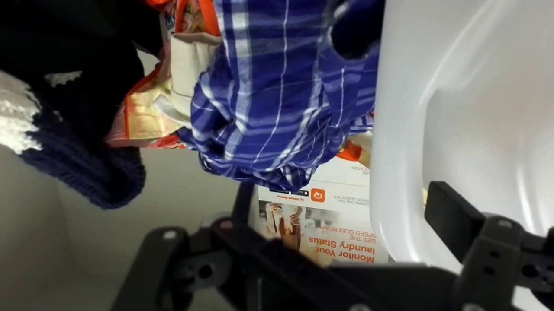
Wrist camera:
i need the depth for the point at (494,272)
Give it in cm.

8.4

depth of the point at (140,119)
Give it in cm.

32.3

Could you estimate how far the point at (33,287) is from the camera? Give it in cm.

131.2

